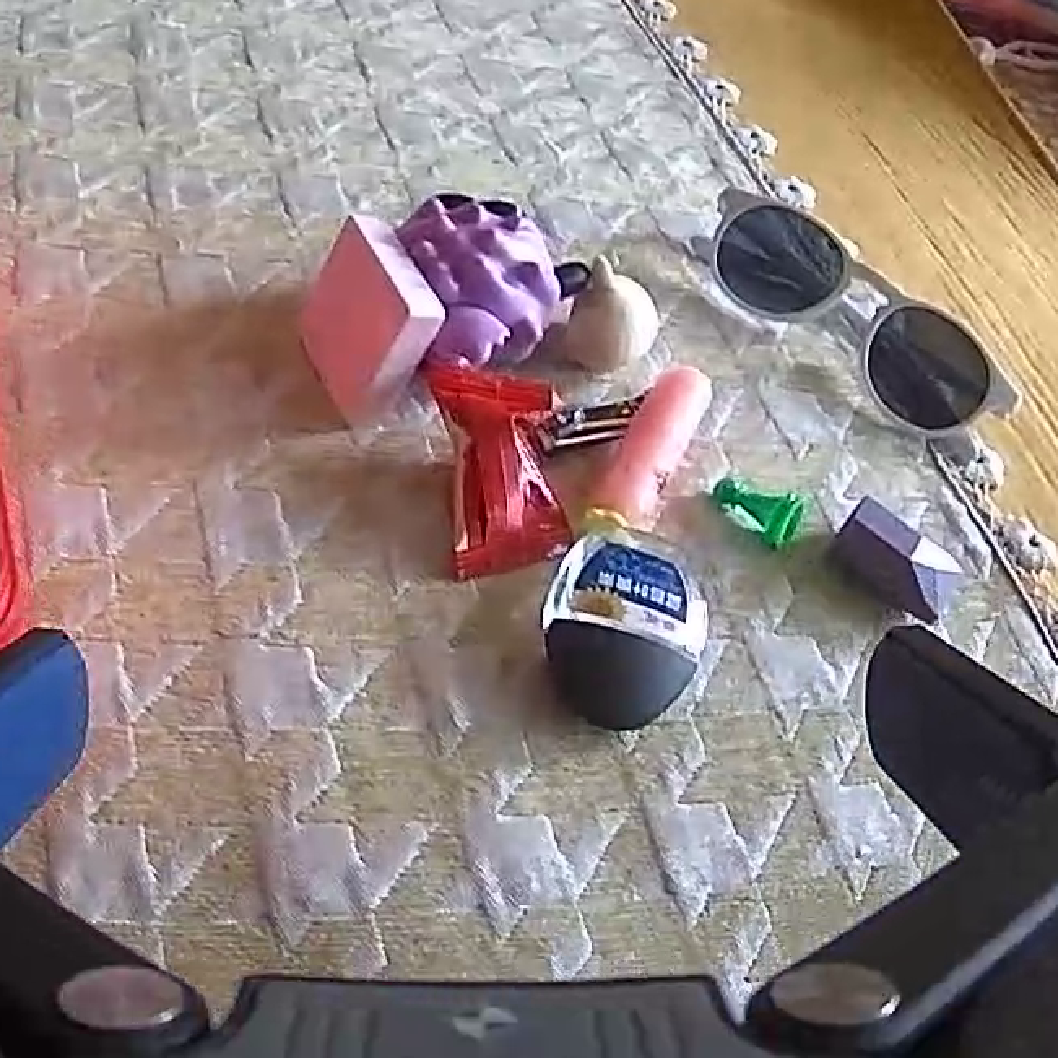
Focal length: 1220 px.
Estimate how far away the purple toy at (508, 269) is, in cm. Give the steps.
True size ≈ 3.5 cm
Edges: (431, 289), (552, 259)
Apparent size = √((552 − 431)² + (289 − 259)²) = 125 px
Distance from the camera = focal length × true size ÷ apparent size = 1220 × 3.5 ÷ 125 = 34.2 cm
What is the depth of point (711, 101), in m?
0.50
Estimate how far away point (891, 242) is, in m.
0.46
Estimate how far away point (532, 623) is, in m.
0.29
